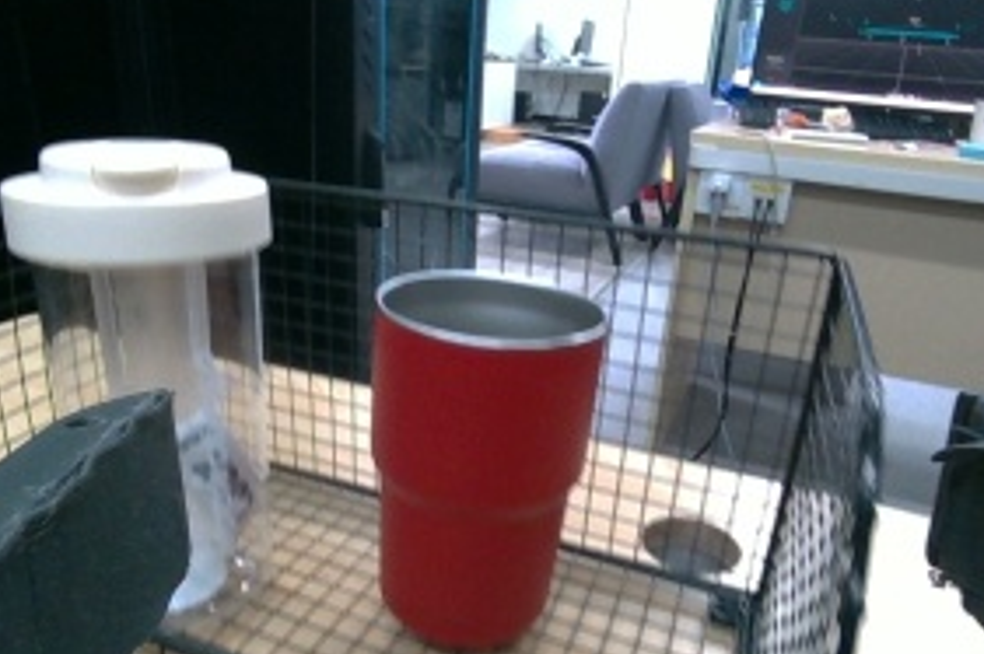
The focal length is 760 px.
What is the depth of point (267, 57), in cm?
133.4
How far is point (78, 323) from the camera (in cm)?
24.2
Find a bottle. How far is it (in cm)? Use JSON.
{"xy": [145, 330], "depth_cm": 24.4}
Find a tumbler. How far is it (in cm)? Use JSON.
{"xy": [488, 456], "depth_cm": 25.3}
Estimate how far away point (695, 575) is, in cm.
34.6
